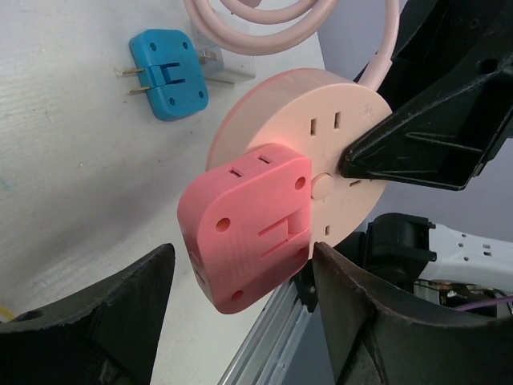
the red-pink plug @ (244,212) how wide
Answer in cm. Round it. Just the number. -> 5
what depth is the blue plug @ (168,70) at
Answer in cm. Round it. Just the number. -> 23
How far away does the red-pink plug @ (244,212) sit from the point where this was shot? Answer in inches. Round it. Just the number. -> 4
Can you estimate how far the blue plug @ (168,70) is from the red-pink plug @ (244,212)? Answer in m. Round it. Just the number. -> 0.17
